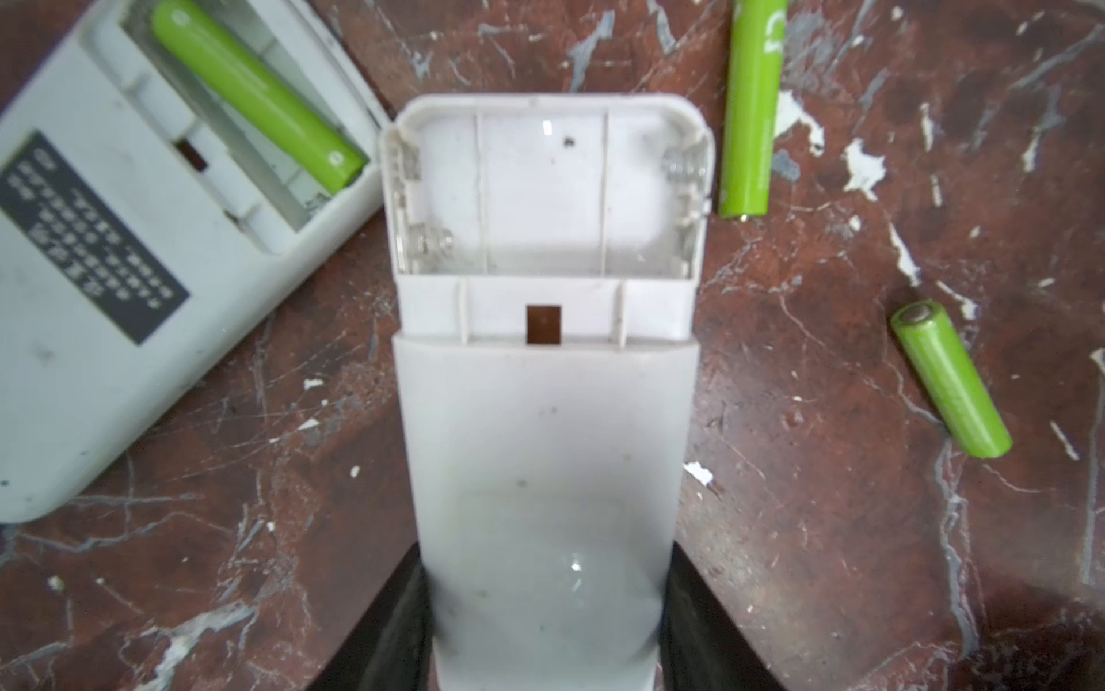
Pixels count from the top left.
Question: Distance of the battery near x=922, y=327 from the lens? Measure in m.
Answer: 0.094 meters

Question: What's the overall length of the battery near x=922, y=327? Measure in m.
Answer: 0.044 meters

